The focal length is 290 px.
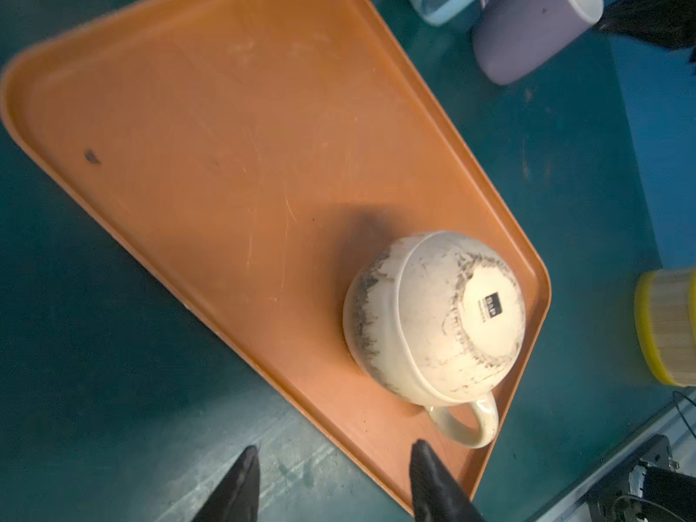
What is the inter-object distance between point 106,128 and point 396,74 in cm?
23.3

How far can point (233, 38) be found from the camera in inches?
8.31

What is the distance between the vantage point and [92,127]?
0.16 meters

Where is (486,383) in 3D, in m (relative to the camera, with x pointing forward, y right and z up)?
(0.147, 0.070, -0.059)

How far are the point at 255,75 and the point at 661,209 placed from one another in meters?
0.68

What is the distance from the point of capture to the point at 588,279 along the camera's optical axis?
0.39 meters

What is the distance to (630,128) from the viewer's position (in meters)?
0.56

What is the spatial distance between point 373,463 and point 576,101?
0.54 metres

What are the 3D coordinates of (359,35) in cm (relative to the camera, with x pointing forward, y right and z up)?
(27.0, 0.8, 17.9)

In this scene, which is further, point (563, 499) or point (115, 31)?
point (563, 499)

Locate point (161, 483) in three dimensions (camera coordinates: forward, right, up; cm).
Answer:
(14.0, -9.9, -10.9)

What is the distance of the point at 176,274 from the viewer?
0.16m

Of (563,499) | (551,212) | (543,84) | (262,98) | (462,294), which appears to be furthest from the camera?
(543,84)

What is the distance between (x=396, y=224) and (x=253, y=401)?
6.52 inches

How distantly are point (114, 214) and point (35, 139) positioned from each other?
4.7 centimetres

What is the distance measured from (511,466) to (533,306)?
0.15 meters

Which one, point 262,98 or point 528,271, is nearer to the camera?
point 262,98

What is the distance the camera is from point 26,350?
127 millimetres

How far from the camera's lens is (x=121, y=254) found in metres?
0.15

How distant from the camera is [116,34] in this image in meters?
0.17

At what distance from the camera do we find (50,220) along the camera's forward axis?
0.14 m

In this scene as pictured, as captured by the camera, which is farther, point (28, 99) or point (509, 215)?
point (509, 215)

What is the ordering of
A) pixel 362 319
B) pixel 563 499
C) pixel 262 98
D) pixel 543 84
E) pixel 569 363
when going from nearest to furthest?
pixel 362 319, pixel 262 98, pixel 563 499, pixel 569 363, pixel 543 84
